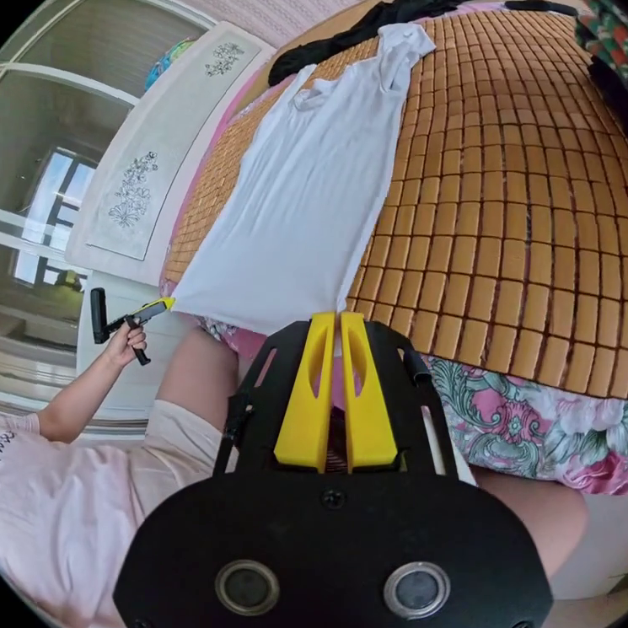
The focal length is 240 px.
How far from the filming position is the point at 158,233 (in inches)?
39.11

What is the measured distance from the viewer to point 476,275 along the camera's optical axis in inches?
6.70

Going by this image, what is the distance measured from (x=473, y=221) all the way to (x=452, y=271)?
53 mm

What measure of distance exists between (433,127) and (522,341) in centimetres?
27.2

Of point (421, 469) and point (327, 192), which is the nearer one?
point (421, 469)

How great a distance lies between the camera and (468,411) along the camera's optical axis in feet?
0.522

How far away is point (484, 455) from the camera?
148 millimetres

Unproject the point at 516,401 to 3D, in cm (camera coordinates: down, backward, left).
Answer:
(7.0, -13.4, -15.7)

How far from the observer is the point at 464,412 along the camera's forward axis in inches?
6.36

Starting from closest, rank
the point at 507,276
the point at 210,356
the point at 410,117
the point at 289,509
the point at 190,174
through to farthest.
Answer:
the point at 289,509 < the point at 507,276 < the point at 410,117 < the point at 210,356 < the point at 190,174

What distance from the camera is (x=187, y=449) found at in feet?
1.134

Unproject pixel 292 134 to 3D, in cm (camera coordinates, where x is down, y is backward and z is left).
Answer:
(-38.3, -42.1, 5.4)

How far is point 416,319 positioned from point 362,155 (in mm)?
246

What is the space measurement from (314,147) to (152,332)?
1327 millimetres

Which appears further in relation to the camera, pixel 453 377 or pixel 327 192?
pixel 327 192

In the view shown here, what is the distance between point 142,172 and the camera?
86.1 centimetres

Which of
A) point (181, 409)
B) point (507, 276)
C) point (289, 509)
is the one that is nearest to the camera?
point (289, 509)

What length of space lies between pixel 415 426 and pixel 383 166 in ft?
0.982

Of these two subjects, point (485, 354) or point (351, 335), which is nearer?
point (351, 335)

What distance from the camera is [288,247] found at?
0.342m

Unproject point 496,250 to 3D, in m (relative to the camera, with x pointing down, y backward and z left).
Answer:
(-0.054, -0.159, -0.155)

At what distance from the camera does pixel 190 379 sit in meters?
0.486

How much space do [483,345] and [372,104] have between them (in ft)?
1.301
